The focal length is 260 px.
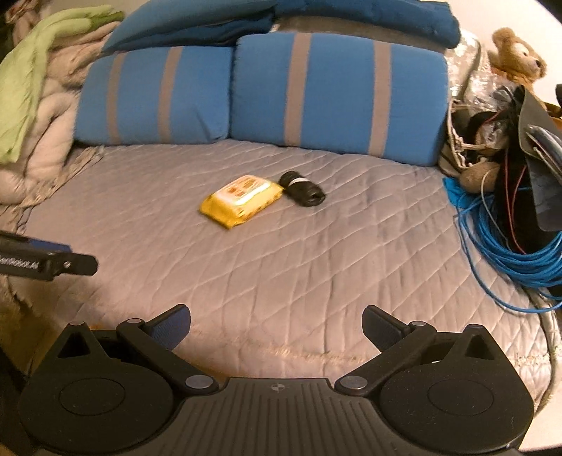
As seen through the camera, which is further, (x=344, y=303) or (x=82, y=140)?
(x=82, y=140)

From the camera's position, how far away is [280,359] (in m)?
0.29

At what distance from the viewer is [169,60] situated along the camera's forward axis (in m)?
0.63

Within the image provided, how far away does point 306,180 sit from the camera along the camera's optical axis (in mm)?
503

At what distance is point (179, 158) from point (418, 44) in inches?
30.89

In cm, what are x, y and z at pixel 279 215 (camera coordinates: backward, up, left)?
(-46.7, 2.2, 0.3)

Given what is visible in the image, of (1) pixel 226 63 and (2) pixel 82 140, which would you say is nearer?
(1) pixel 226 63

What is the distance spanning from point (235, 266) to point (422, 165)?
56.4cm

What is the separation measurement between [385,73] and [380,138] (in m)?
0.18

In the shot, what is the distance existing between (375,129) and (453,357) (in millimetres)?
653

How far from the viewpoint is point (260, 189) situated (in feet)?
1.52

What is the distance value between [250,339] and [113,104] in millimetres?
830

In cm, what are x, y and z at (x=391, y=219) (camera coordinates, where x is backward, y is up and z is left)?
(-45.3, 1.7, -20.3)

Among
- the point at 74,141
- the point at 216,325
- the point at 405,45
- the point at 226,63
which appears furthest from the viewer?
the point at 74,141

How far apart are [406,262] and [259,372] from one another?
266mm

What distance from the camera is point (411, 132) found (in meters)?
0.59

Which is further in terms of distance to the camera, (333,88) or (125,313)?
(333,88)

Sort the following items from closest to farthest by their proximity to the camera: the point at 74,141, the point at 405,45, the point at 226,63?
1. the point at 405,45
2. the point at 226,63
3. the point at 74,141

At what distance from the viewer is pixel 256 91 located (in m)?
0.64

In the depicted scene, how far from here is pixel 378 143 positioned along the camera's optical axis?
24.68 inches

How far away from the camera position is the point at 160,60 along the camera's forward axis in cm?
62.6

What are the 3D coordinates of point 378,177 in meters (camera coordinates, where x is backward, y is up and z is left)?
(-0.557, 0.116, -0.218)

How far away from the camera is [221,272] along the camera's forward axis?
361 millimetres
